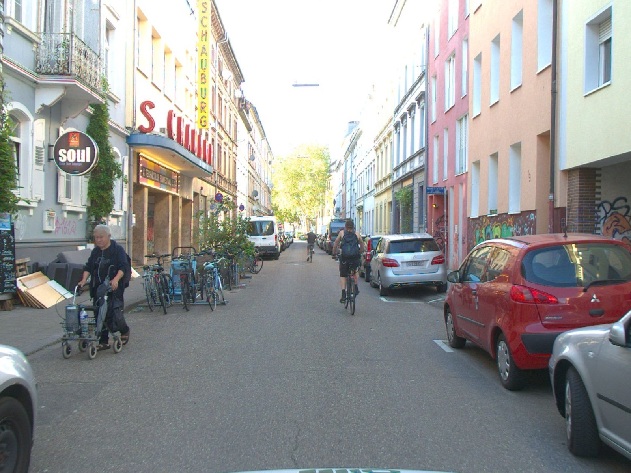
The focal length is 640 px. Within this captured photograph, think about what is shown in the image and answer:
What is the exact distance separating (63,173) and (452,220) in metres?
15.7

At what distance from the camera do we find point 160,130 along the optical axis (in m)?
23.4

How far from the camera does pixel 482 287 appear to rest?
7513 mm

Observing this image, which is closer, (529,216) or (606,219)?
(606,219)

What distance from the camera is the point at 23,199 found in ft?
43.1

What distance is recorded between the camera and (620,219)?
13799 mm

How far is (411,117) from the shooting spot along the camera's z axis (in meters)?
35.6

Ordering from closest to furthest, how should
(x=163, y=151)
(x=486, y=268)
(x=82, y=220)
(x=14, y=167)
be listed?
1. (x=486, y=268)
2. (x=14, y=167)
3. (x=82, y=220)
4. (x=163, y=151)

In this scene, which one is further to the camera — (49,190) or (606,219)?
(49,190)

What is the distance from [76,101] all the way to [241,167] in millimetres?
46316

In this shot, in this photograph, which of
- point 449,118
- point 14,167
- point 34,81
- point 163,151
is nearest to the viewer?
point 14,167

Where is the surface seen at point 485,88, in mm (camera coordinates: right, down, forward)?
(5508, -4579, 20580)

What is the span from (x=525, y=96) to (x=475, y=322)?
1073 centimetres

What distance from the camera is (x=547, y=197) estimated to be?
15.6 m

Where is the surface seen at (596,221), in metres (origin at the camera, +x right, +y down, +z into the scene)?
(6.08, -0.31, 13.77)

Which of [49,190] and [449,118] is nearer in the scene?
[49,190]

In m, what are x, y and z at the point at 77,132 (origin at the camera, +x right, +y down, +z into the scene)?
(-6.16, -2.56, 16.48)

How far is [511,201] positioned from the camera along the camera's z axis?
17.9 metres

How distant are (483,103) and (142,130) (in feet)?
37.0

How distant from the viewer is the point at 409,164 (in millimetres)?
35618

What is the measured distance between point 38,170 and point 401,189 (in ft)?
83.5

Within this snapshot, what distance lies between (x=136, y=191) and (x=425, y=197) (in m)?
14.3

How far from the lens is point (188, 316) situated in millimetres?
12153
